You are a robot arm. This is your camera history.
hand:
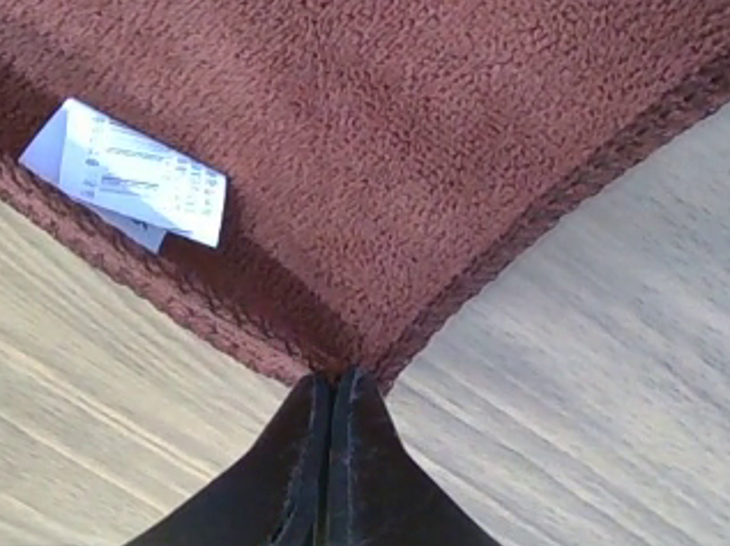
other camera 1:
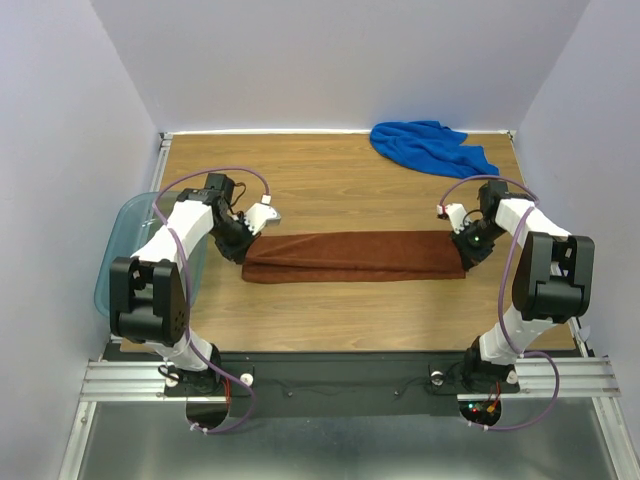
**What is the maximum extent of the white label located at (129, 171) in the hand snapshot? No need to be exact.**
32 mm

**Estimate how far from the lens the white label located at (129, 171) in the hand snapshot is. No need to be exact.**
143 mm

